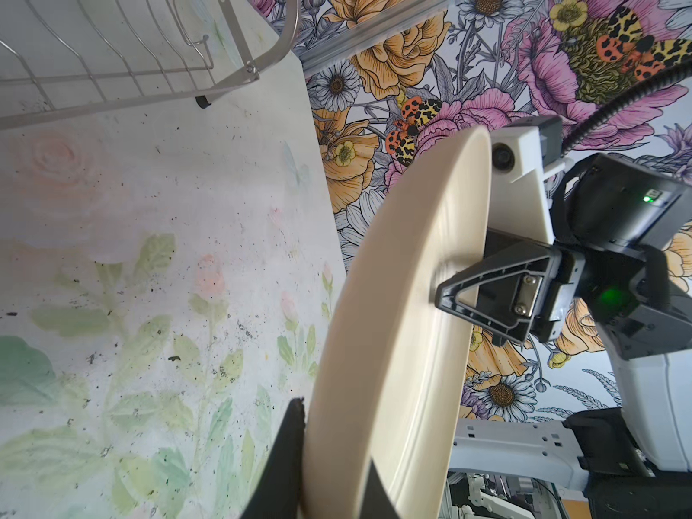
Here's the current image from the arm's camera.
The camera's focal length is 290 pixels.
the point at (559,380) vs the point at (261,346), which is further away The point at (559,380).
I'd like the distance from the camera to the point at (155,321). Around 23.2 centimetres.
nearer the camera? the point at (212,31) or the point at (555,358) The point at (212,31).
